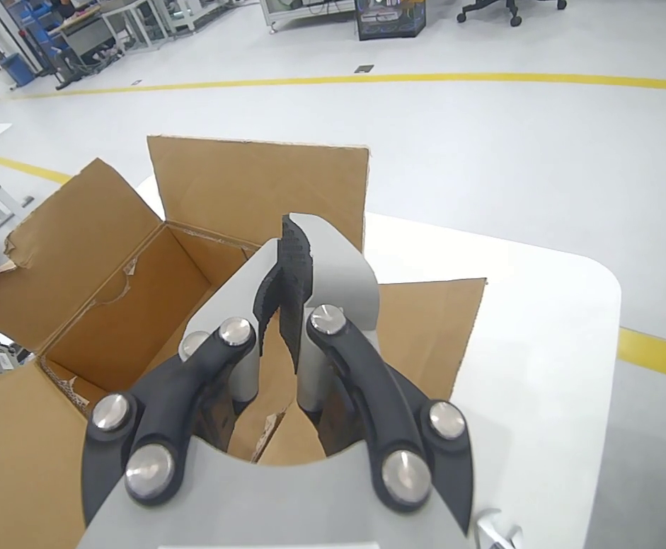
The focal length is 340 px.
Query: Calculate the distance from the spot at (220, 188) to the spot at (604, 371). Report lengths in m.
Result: 0.471 metres.
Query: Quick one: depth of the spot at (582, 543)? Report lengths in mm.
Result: 321 millimetres.
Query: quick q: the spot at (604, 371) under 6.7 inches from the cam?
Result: No.
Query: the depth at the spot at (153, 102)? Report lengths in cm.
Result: 275.0 centimetres.
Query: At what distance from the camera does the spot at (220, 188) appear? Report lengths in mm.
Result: 374 millimetres.
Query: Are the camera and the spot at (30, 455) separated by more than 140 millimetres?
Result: Yes.
